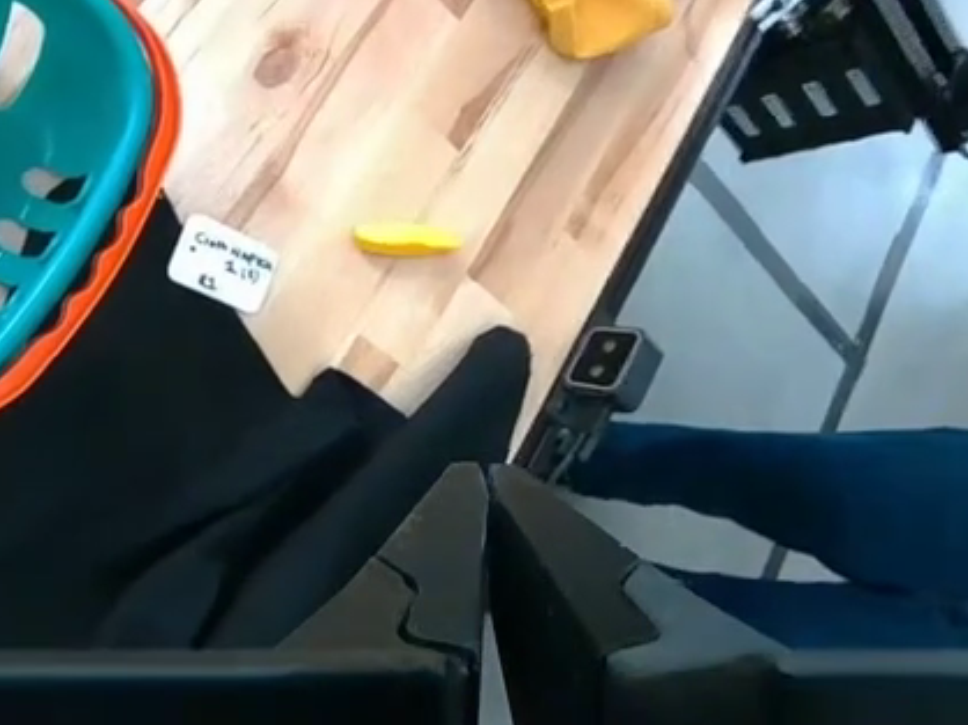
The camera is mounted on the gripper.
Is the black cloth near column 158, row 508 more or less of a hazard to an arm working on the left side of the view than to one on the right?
More

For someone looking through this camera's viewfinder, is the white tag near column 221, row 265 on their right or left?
Left

